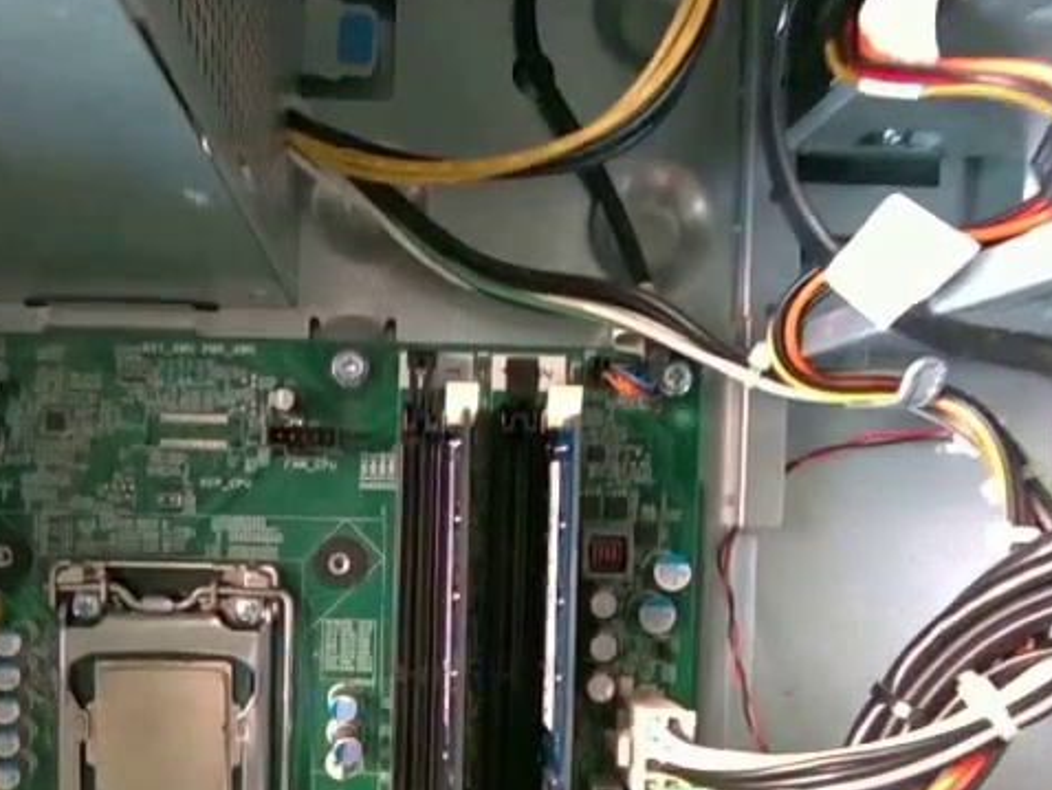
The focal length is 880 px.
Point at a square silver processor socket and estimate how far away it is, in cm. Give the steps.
Location: (166, 733)
Edges: (89, 733), (236, 733)
Span in pixels = 236 - 89 = 147 px
Physical span: about 3.2 cm
Distance = focal length * physical span / span in pixels = 880 * 3.2 / 147 = 19.2 cm
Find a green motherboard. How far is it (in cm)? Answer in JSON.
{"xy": [144, 450], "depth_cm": 19.4}
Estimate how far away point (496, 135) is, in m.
0.202
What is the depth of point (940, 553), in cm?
21.3
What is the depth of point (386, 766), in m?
0.197
